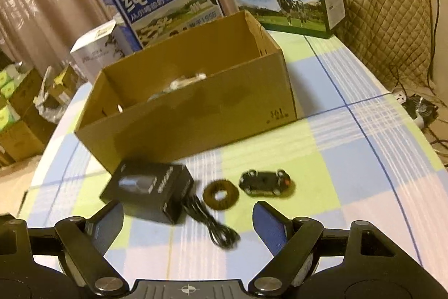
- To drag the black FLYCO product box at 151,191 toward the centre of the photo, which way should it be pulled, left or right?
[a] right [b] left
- [a] right
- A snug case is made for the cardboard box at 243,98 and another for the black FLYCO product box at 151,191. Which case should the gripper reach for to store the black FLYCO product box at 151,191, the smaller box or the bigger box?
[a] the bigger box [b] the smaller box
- [b] the smaller box
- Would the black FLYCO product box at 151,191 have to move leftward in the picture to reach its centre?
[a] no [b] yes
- [a] no
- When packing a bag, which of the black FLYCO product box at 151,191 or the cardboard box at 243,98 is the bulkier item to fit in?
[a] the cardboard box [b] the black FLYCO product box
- [a] the cardboard box
